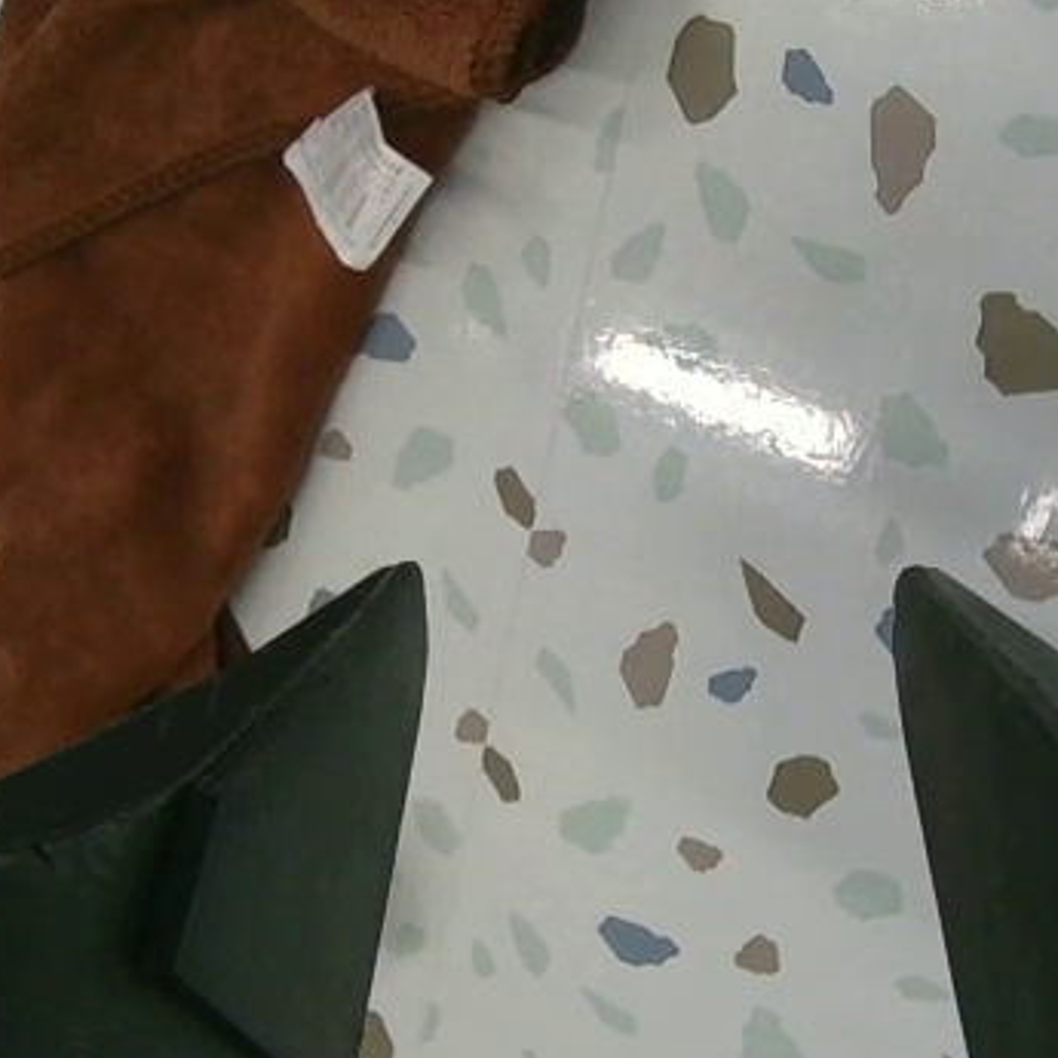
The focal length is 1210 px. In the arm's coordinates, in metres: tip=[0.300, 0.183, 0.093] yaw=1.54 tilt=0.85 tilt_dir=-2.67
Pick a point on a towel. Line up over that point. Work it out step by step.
Towel: pixel (246, 35)
Spot straight below the gripper: (878, 486)
Gap right in the picture ≈ -0.125 m
Gap up in the picture ≈ 0.086 m
Picture right, in the arm's axes = (cos(yaw), sin(yaw)) = (cos(1.54), sin(1.54)) = (0.031, 1.000)
Picture up, in the arm's axes = (-sin(yaw), cos(yaw)) = (-1.000, 0.031)
Move = gap right · picture right + gap up · picture up = -0.125 · (0.031, 1.000) + 0.086 · (-1.000, 0.031) = (-0.090, -0.122) m
Goal = tip + move = (0.300, 0.183) + (-0.090, -0.122) = (0.210, 0.061) m
Distance to move = √((-0.090)² + (-0.122)²) = 0.152 m
Lined up before moving (within 0.02 m)? 0.152 ≥ 0.02, so no
